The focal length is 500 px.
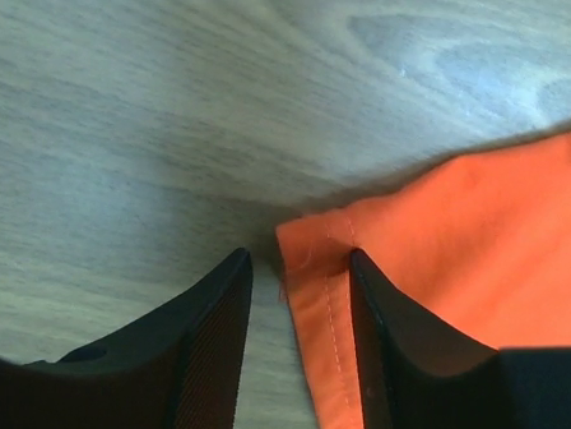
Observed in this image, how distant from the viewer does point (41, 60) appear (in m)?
0.13

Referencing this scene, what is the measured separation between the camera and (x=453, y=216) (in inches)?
6.04

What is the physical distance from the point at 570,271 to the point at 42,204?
0.17 metres

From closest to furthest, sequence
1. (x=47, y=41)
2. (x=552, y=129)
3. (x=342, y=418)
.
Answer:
(x=47, y=41), (x=552, y=129), (x=342, y=418)

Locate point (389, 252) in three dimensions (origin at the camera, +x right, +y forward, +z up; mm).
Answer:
(33, 156, -12)

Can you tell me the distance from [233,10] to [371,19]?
37mm

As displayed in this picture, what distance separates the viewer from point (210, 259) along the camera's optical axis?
15.3cm

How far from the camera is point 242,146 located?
0.14 m

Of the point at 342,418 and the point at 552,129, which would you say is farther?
the point at 342,418

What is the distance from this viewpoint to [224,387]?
4.38 inches

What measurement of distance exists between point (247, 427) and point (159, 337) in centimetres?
10.8

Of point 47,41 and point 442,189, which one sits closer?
point 47,41

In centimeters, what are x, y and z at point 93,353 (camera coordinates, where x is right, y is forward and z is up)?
(-2.9, 7.7, -2.1)

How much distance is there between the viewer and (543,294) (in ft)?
0.55

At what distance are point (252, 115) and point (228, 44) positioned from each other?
0.02 metres

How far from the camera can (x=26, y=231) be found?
14.4 cm

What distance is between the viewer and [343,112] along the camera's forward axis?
141mm

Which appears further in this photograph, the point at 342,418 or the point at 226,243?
the point at 342,418

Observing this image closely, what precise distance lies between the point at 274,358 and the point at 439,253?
6.4cm

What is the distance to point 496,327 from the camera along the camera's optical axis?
17.1 cm

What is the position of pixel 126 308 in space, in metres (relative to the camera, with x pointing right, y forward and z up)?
(-0.048, 0.156, -0.028)

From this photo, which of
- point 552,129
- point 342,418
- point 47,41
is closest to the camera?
point 47,41
